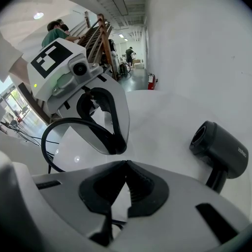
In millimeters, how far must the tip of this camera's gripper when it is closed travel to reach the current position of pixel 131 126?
104

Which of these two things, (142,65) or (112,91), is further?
(142,65)

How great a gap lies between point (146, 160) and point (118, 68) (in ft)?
11.537

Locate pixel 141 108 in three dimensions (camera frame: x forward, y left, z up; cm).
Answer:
(22.9, -5.1, 5.6)

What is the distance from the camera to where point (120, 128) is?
0.344 feet

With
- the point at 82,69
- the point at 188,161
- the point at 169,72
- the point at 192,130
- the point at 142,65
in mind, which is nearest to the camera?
the point at 82,69

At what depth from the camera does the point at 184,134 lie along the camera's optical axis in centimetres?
15.0

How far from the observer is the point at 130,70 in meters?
3.112

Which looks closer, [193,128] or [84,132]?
[84,132]

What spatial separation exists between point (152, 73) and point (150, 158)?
2167 millimetres

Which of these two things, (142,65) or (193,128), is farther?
(142,65)

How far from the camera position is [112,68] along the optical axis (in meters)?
2.090

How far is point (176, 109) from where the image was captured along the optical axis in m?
0.202

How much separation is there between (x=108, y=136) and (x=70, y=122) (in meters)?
0.060

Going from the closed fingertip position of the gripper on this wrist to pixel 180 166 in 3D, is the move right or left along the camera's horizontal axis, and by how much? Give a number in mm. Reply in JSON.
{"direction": "right", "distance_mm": 110}

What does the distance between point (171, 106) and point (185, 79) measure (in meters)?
0.442

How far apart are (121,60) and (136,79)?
155.6 cm

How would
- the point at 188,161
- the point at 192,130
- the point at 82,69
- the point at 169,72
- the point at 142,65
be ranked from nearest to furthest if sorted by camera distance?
1. the point at 82,69
2. the point at 188,161
3. the point at 192,130
4. the point at 169,72
5. the point at 142,65

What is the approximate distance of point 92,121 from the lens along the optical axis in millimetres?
101

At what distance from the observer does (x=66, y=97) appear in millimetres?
103

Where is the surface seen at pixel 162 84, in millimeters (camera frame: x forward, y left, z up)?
(1005, -564, 645)

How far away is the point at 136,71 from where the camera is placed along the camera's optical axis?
3.021 m

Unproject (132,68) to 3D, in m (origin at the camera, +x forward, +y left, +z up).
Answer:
(3.274, -0.330, 3.003)

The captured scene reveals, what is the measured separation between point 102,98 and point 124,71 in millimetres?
3634

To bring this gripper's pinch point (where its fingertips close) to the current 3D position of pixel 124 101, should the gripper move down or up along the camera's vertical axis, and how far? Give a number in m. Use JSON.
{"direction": "up", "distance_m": 0.090}

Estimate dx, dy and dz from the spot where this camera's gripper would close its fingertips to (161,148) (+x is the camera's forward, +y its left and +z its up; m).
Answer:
(0.039, -0.080, 0.004)

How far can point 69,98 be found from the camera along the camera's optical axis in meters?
0.104
